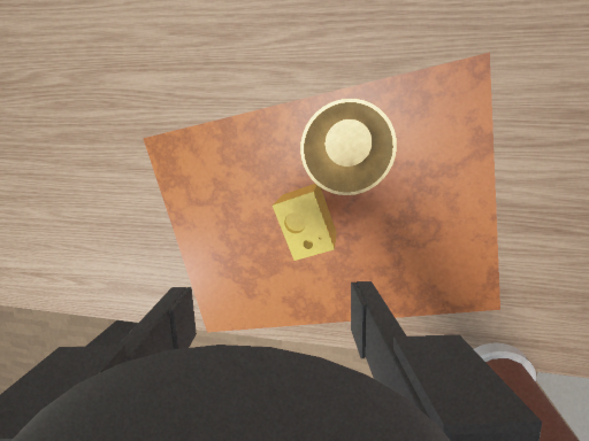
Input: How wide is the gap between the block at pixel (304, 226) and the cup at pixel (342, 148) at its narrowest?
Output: Roughly 2.2 cm.
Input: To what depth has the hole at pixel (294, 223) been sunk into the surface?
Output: Roughly 1.0 cm.
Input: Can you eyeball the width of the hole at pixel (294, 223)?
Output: Roughly 2.7 cm.
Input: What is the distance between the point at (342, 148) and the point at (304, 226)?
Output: Roughly 11.1 cm.
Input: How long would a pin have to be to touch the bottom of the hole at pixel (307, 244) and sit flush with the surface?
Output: Roughly 2.4 cm.
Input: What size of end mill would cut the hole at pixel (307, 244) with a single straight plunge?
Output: Roughly 1.2 cm.
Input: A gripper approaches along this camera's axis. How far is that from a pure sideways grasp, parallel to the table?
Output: Roughly 70°.
